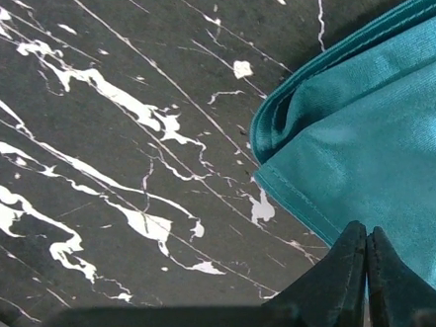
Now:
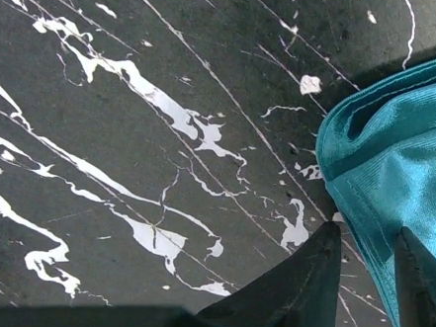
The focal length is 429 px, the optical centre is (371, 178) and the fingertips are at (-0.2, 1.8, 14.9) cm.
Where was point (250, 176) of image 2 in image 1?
[211, 159]
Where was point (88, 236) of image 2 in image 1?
[94, 226]
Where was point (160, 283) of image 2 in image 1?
[159, 264]
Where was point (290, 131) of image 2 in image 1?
[235, 114]
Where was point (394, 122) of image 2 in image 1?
[309, 107]
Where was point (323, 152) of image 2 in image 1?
[257, 146]
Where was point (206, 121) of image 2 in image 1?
[164, 113]
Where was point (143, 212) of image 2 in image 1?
[132, 201]
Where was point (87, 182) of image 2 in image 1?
[83, 178]
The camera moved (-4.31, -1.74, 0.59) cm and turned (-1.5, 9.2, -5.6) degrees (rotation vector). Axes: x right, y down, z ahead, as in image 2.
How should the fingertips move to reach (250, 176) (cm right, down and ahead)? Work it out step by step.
Match in image 1: (211, 159)
Lens distortion: small
Corrected for the turn = (211, 159) rotated by (1.5, -9.2, 5.6) degrees = (130, 125)
Parallax in x = 130 - 250 = -120 px
Pixels from centre = 130 - 371 = -241 px
Depth = (focal length * move right - pixels from centre * move ahead) / parallax = (429 * (-4.31) - (-241) * 0.59) / (-120) = (-1848.99 - (-142.19)) / (-120) = -1706.8 / (-120) = 14.2 cm
Right of the camera = (x - centre x) * depth / focal length = (250 - 371) * 14.2 / 429 = -4.0 cm
Down from the camera = (y - centre y) * depth / focal length = (176 - 178) * 14.2 / 429 = -0.1 cm
From the fingertips = (right, down, depth) - fingertips = (-4.0, -0.1, 14.2) - (-0.2, 1.8, 14.9) = (-3.8, -1.9, -0.7) cm
Between the fingers? maybe
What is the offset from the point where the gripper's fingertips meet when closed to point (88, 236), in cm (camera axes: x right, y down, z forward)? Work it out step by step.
Match in image 1: (94, 226)
Lens distortion: small
Corrected for the turn = (94, 226) rotated by (1.5, -9.2, 5.6) degrees = (-19, 186)
Parallax in x = -19 - 88 = -107 px
Pixels from centre = -19 - 371 = -390 px
Depth = (focal length * move right - pixels from centre * move ahead) / parallax = (429 * (-4.31) - (-390) * 0.59) / (-107) = (-1848.99 - (-230.1)) / (-107) = -1618.89 / (-107) = 15.1 cm
Right of the camera: about -10.1 cm
Down from the camera: about 2.1 cm
From the fingertips = (right, down, depth) - fingertips = (-10.1, 2.1, 15.1) - (-0.2, 1.8, 14.9) = (-9.9, 0.3, 0.2) cm
Between the fingers? no
